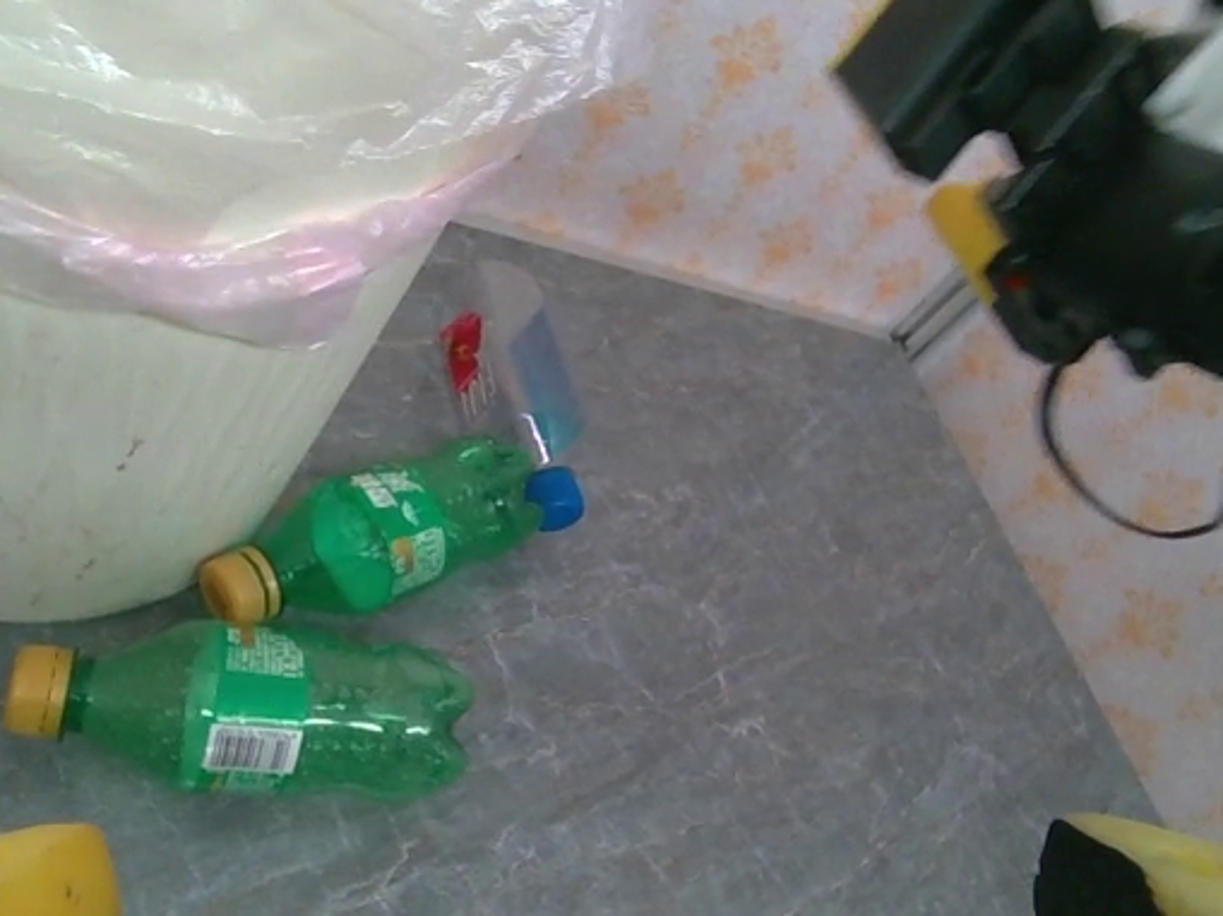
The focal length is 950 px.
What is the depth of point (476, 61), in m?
0.186
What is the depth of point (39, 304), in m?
0.219
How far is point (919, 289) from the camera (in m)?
0.894
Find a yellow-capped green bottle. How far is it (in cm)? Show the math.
Location: (215, 708)
Opposite edges: (8, 699), (459, 716)
Size in pixels = √((459 - 8)² + (716 - 699)²) = 451 px
True size ≈ 15.4 cm
Distance from the camera = focal length × true size / size in pixels = 950 × 15.4 / 451 = 32.4 cm
